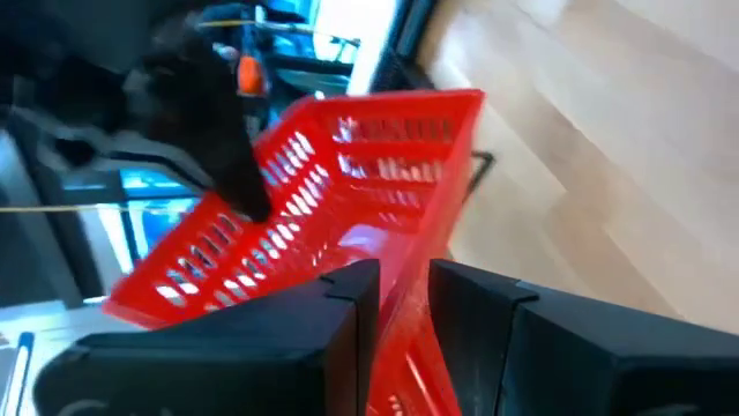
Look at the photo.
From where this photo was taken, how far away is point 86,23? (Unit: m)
The range from the camera to point 86,23 is 0.130m.
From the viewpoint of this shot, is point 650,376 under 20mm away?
No
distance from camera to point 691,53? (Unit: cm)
Measured from the camera, point 691,53 is 27.6cm away.
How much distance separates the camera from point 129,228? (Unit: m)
Point 129,228 sits 2.712m from the camera.
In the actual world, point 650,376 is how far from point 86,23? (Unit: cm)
Point 650,376 and point 86,23 are 17.8cm apart.
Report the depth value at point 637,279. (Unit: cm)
Seen from the camera, point 637,279 lies at a depth of 30.0cm.
